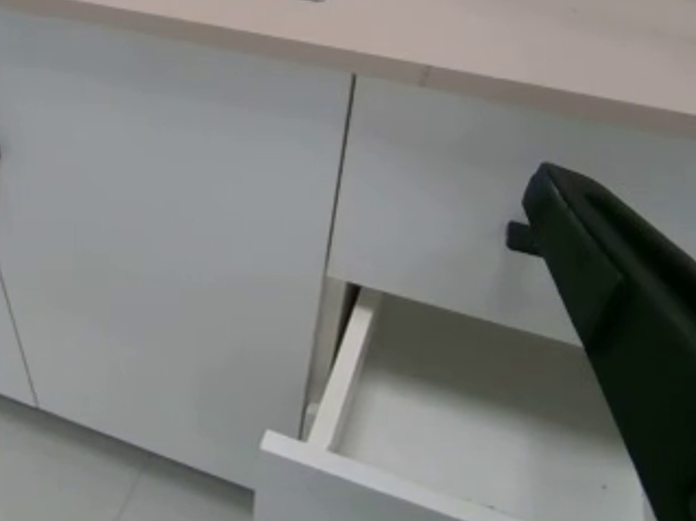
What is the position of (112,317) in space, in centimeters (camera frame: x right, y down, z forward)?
(-26.6, 6.5, 77.2)

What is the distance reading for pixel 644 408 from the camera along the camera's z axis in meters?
0.11

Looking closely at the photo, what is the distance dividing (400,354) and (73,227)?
38.6cm

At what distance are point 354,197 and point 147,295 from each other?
273mm

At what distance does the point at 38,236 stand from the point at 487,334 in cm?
51.8

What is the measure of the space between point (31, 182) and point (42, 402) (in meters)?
0.40

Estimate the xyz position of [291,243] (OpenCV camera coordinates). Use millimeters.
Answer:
(-52, -16, 640)

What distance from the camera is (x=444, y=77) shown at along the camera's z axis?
1.608ft

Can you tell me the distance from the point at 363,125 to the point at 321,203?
0.09m

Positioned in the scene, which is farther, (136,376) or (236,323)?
(136,376)

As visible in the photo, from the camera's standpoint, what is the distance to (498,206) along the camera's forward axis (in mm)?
569

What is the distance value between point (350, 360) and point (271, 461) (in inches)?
5.67

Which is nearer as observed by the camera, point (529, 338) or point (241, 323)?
point (241, 323)

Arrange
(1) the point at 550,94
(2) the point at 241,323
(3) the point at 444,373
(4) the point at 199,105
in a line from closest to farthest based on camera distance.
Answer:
1. (1) the point at 550,94
2. (4) the point at 199,105
3. (2) the point at 241,323
4. (3) the point at 444,373

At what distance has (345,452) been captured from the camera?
2.400 ft

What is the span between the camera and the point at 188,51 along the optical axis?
20.89 inches

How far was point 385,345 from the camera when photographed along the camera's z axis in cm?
82.9

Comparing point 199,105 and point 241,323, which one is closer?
point 199,105

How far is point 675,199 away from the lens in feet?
1.76

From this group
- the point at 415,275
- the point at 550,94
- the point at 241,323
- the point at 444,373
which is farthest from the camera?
the point at 444,373

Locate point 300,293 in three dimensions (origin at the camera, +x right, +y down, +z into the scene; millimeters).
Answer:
(-47, 31, 679)

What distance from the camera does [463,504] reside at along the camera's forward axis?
51.5 centimetres

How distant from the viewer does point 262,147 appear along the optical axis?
57.7 centimetres
